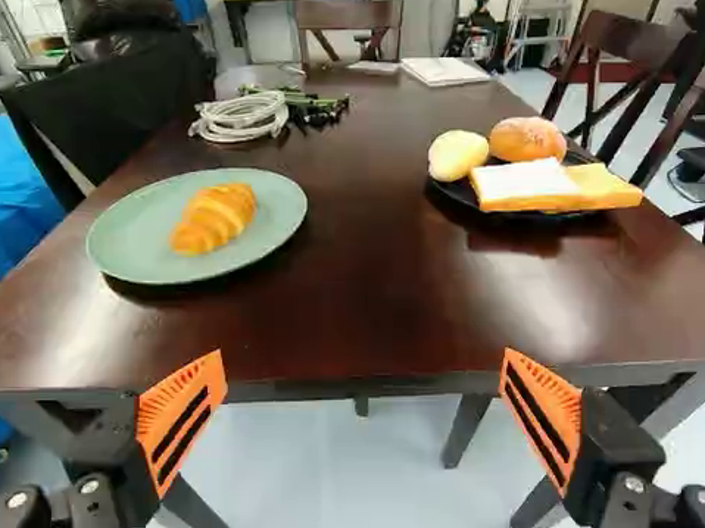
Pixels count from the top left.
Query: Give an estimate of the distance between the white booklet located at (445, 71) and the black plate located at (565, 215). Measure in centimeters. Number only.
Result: 73.2
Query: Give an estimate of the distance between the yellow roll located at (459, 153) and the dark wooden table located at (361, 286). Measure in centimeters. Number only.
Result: 25.8
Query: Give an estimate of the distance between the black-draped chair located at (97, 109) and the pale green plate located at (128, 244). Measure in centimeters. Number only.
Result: 37.9
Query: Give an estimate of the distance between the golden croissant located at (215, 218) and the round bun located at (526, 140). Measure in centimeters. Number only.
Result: 42.1
